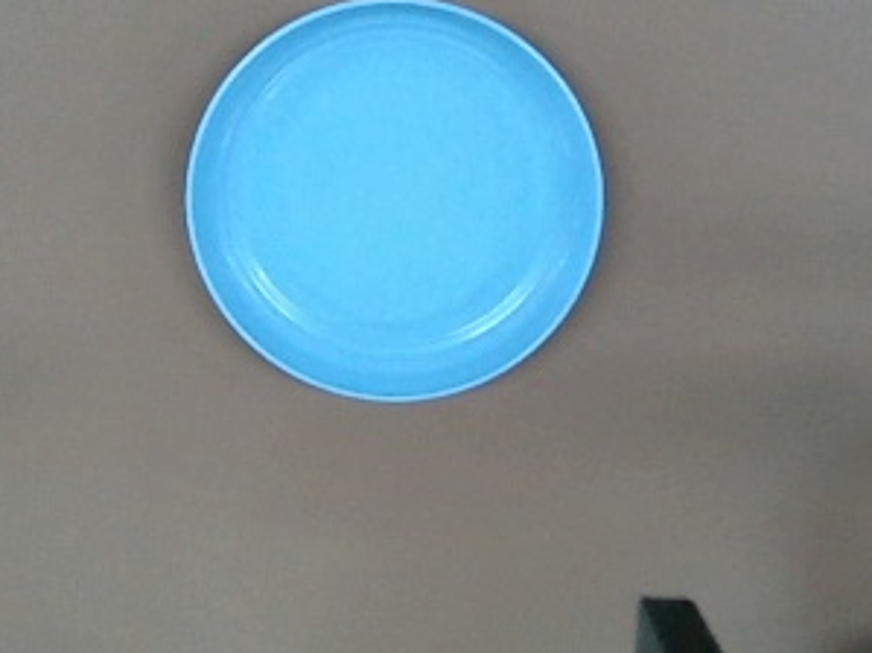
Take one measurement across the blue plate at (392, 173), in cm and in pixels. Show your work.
Physical span ≈ 20.2 cm
Edges: (188, 199), (602, 199)
Apparent span = 602 - 188 = 414 px
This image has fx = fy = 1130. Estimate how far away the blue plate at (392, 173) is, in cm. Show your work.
Depth = focal length × physical span / apparent span = 1130 × 20.2 / 414 = 55.1 cm
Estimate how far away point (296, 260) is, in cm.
56.9
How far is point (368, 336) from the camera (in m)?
0.576
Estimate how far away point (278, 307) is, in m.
0.573
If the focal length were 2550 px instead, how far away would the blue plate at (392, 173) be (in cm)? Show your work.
Depth = focal length × physical span / apparent span = 2550 × 20.2 / 414 = 124.4 cm
